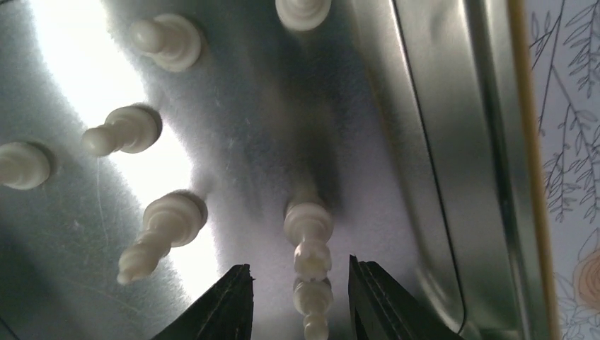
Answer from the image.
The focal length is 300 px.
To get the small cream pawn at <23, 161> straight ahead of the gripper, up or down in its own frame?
up
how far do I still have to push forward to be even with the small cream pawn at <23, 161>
0.6 in
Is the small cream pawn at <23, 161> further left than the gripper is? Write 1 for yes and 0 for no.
1
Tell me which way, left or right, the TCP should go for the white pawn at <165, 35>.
left
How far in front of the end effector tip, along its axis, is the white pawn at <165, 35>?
0.6 in
